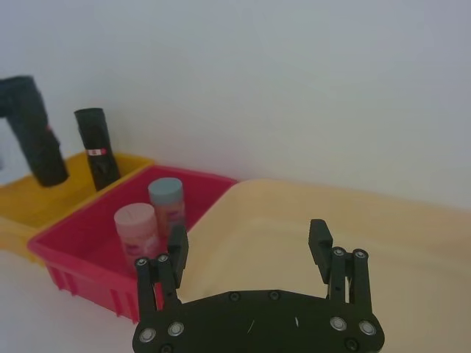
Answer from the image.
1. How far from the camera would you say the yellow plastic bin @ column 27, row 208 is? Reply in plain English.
Somewhere near 49.7 cm.
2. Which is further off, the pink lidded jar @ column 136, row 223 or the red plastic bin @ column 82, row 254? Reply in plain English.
I'd go with the red plastic bin.
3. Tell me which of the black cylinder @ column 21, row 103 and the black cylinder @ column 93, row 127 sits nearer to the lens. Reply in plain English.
Closer: the black cylinder @ column 21, row 103
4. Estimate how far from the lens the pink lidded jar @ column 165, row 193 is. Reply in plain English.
Estimated at 40.5 cm.
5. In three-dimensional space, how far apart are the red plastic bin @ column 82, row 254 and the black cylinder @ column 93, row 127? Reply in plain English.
~21.1 cm
